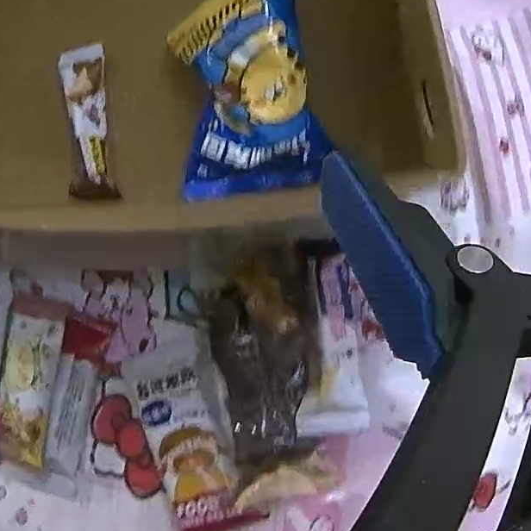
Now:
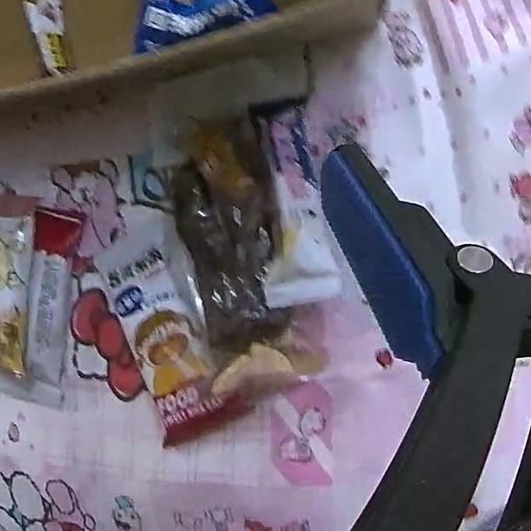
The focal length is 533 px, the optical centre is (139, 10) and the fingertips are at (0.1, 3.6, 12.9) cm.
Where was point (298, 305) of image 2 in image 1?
[328, 435]
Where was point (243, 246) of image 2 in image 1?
[279, 378]
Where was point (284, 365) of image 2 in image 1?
[307, 486]
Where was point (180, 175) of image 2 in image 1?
[219, 301]
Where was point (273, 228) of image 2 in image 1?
[312, 365]
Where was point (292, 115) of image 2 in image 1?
[340, 258]
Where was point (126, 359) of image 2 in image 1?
[146, 461]
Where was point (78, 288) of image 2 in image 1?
[102, 391]
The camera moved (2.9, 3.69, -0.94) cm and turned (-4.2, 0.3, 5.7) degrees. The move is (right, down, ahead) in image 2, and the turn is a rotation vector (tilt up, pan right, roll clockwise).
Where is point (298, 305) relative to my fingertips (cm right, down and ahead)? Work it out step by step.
Match in image 1: (328, 435)
Lens distortion: too large to triangulate
Depth ~ 17.7 cm
Right of the camera ~ 6.2 cm
Down from the camera ~ 11.4 cm
Offset = (right, down, depth) - fingertips = (6.2, 11.4, 17.7) - (0.1, 3.6, 12.9) = (6.1, 7.8, 4.8) cm
Between the fingers? no
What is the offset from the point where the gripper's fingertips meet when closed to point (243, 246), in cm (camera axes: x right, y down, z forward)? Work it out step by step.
Match in image 1: (279, 378)
Lens distortion: too large to triangulate
Depth ~ 19.7 cm
Right of the camera ~ 4.2 cm
Down from the camera ~ 9.5 cm
Offset = (right, down, depth) - fingertips = (4.2, 9.5, 19.7) - (0.1, 3.6, 12.9) = (4.1, 5.9, 6.8) cm
Between the fingers? no
